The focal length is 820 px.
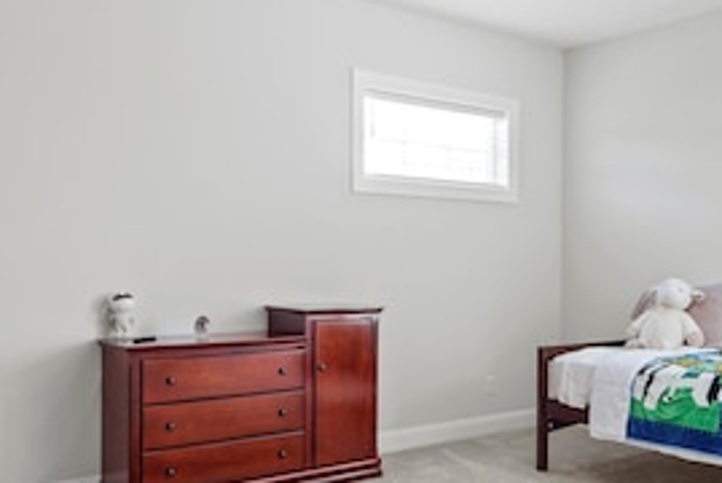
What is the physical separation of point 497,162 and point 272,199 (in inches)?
63.6

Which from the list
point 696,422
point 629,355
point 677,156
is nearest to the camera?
point 696,422

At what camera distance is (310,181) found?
4.56 m

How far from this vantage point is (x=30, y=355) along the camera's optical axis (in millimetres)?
3836

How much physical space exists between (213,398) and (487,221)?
7.20 feet

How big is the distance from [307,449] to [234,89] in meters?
1.83

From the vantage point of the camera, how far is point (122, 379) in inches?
145

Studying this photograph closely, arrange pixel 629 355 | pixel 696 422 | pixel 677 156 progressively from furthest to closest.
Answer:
pixel 677 156
pixel 629 355
pixel 696 422

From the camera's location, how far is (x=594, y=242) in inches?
210

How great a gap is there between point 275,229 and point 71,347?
114cm

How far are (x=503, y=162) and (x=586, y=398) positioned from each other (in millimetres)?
1867

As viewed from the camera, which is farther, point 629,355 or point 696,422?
point 629,355

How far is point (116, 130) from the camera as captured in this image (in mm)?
4023

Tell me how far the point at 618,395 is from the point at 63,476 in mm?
2546

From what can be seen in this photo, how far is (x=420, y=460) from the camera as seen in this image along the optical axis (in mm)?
4529

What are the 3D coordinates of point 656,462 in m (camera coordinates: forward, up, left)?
(4.34, -1.23, -1.64)

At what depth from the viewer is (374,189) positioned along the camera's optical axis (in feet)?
15.6

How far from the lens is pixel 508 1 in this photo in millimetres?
4607

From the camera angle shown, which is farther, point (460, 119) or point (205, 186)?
point (460, 119)

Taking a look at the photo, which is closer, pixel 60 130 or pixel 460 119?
pixel 60 130

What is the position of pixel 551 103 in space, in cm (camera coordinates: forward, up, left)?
(552, 95, -132)

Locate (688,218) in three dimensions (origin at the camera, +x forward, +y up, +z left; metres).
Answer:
(4.69, 0.14, -1.96)

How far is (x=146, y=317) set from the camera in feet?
13.4
